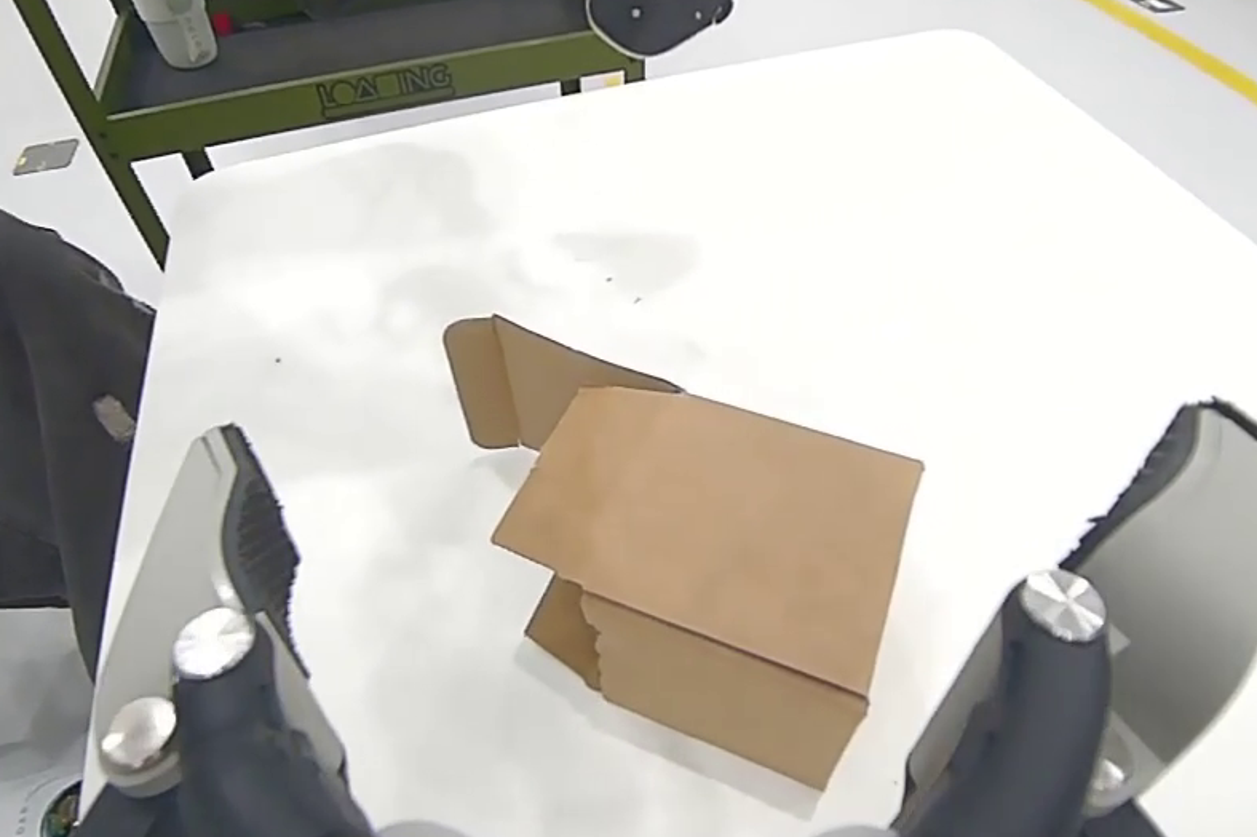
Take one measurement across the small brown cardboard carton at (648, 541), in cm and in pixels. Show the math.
Real size ≈ 10.5 cm
Edge pixels: (597, 689), (698, 398)
Size in the image = √((698 − 597)² + (689 − 398)²) = 308 px
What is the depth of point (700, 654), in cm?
21.6
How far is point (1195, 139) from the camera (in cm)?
168.9
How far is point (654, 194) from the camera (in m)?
0.471
